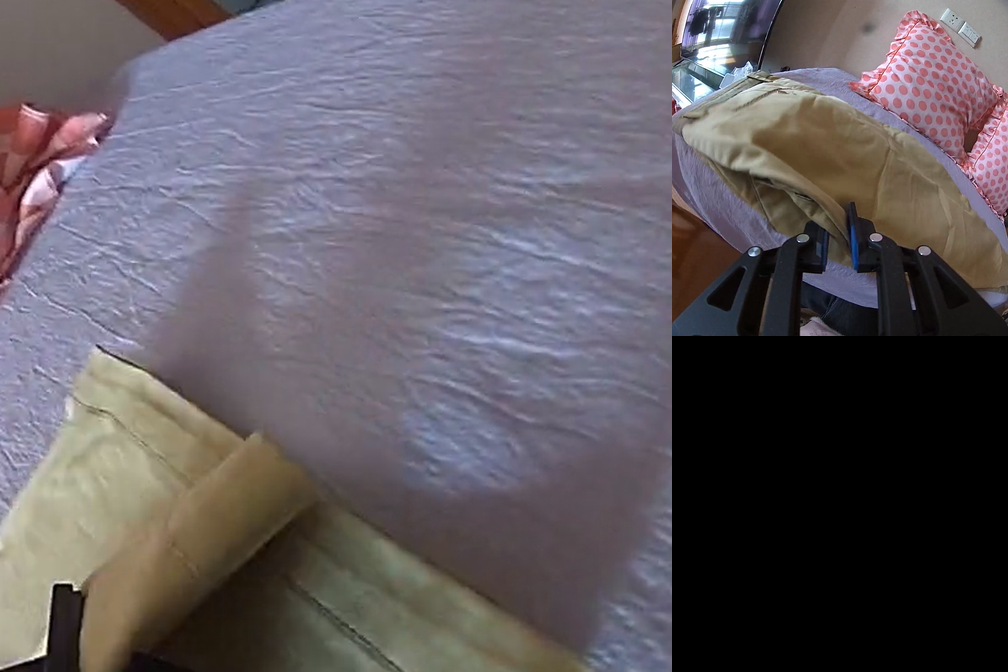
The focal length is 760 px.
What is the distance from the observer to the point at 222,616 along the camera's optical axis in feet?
0.497

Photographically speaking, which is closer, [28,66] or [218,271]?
[218,271]

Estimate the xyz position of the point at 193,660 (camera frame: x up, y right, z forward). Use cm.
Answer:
(-6.9, -2.8, 14.9)

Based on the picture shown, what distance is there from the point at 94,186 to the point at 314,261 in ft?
0.750

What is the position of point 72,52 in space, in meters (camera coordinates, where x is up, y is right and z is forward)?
(0.261, -0.219, 0.620)

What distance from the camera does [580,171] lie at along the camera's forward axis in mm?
160

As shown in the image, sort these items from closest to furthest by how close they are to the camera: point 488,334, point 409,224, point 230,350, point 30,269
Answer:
point 488,334
point 409,224
point 230,350
point 30,269

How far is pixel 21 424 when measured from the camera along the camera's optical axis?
28.7cm

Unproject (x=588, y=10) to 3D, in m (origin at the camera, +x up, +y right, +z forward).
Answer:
(0.087, 0.075, 0.186)

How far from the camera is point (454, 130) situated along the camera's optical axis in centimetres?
20.0

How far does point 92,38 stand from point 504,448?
2.037 ft

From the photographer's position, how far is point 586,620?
0.106 m

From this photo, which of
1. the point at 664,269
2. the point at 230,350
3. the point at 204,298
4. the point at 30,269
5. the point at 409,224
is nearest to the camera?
the point at 664,269

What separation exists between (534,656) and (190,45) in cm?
39.8

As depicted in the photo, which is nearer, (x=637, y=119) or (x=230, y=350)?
(x=637, y=119)

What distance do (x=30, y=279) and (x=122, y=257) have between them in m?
0.109

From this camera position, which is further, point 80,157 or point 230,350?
point 80,157

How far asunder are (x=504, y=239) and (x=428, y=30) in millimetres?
108

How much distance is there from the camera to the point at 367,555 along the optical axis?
0.138m

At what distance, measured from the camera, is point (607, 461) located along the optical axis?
0.393 feet

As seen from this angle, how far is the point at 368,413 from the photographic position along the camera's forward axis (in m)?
0.164

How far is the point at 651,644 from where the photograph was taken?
9.7 centimetres

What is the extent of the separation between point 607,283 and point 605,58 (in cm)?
6.8
